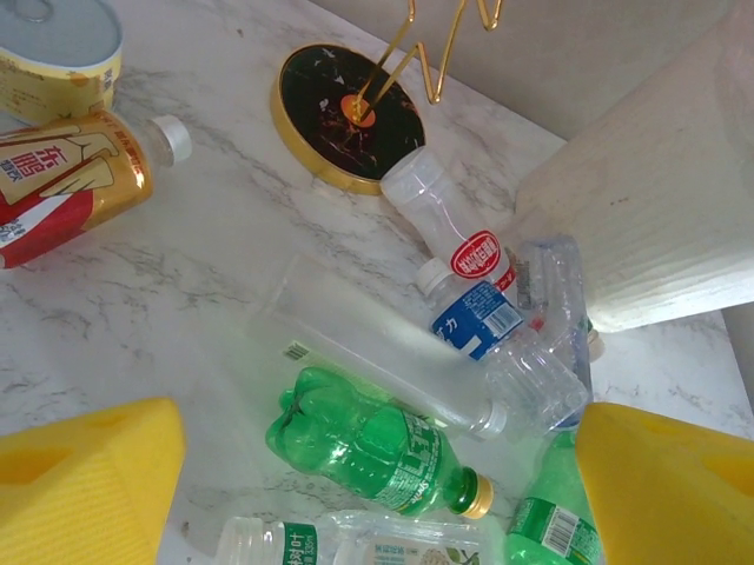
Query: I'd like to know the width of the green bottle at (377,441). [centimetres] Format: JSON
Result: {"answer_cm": 5.9}
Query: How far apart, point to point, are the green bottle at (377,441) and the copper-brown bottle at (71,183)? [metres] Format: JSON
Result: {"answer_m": 0.224}
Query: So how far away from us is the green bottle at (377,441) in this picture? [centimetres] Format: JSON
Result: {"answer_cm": 27.7}
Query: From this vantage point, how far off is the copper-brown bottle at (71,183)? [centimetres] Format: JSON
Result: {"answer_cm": 24.4}
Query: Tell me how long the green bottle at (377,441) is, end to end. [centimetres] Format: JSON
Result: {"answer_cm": 14.9}
